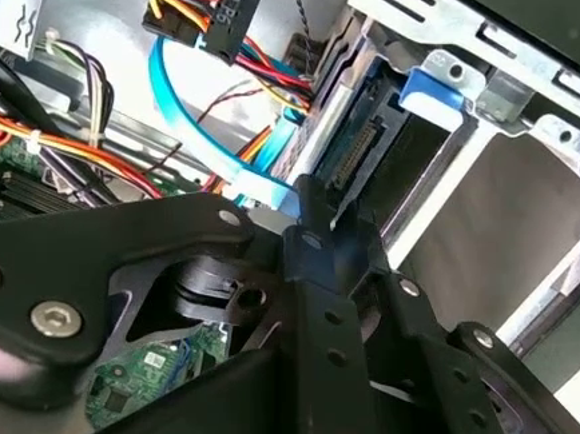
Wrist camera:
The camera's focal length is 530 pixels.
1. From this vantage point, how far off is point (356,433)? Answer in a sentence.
It's 0.070 m away.
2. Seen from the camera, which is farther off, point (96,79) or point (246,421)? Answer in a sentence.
Point (96,79) is further.
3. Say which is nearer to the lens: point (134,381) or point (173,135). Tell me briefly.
Point (173,135), it seems.
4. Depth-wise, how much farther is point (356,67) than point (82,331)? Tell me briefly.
0.094 m behind.
